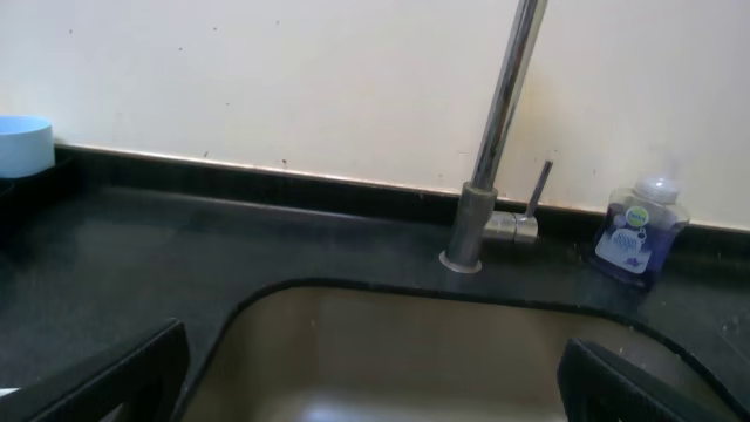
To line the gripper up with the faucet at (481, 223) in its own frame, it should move 11.0 centimeters to the right and 12.9 centimeters down.
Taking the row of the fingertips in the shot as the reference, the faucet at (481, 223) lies above it.
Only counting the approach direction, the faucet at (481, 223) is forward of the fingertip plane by 28.7 centimeters.
